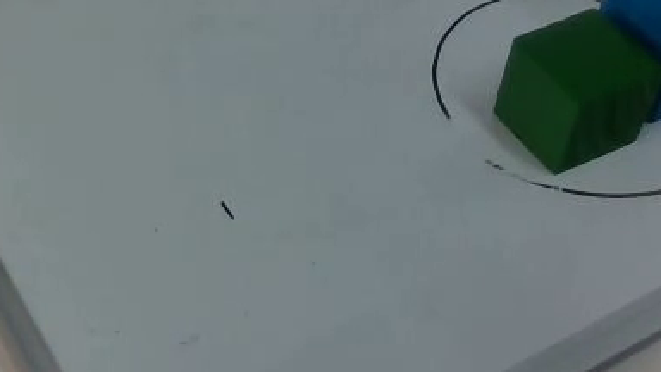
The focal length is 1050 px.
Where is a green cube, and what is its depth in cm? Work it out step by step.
Position in the image: (580, 81)
Endpoints: (523, 34), (630, 141)
Size in the image = sqrt((630 - 523)^2 + (141 - 34)^2) = 151 px
Actual size: about 7.5 cm
Depth = focal length * actual size / size in the image = 1050 * 7.5 / 151 = 52.2 cm
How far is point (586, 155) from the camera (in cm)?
50.7
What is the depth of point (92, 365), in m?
0.454
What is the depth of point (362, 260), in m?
0.484
